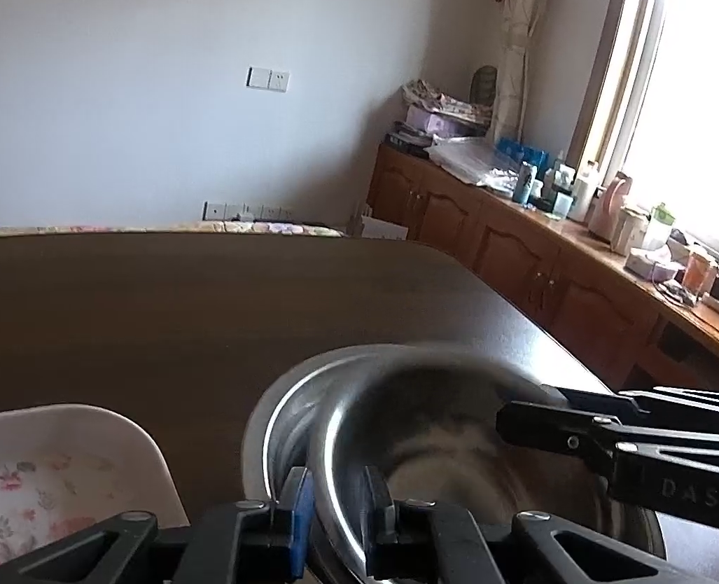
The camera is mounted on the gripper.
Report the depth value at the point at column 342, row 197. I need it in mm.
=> 2346 millimetres
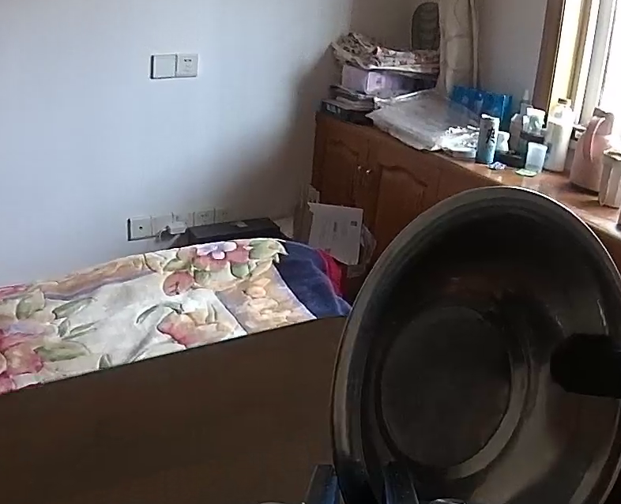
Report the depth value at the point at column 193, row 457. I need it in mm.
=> 341 millimetres
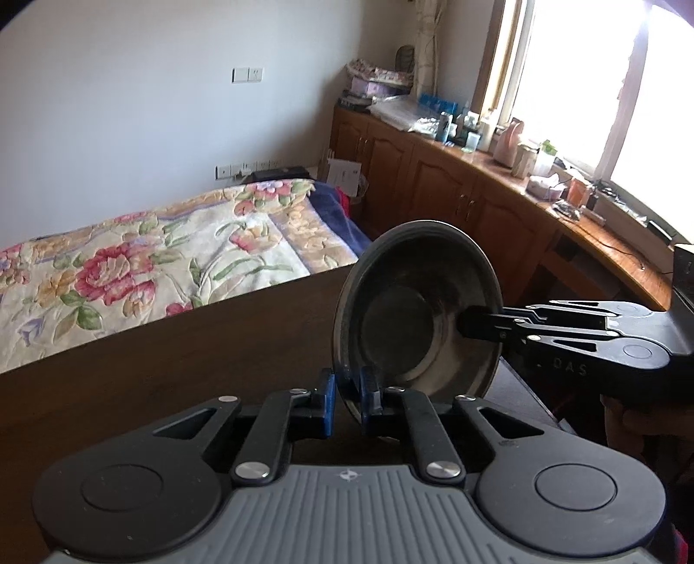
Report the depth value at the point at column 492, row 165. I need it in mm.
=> 1175 millimetres
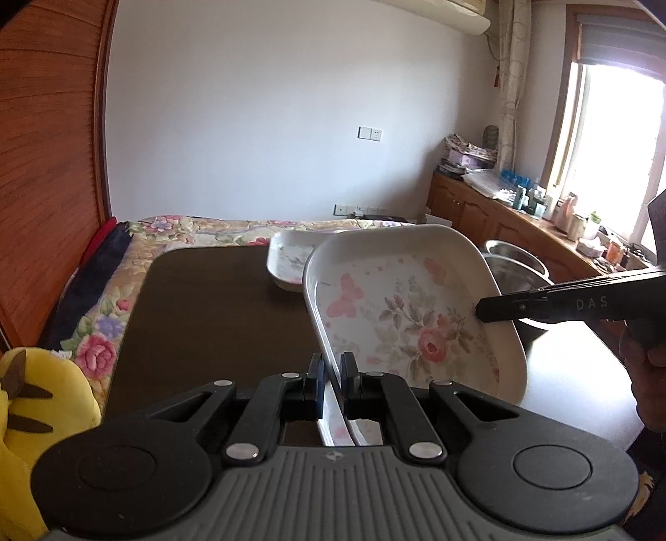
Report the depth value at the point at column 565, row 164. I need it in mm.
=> 1471 millimetres
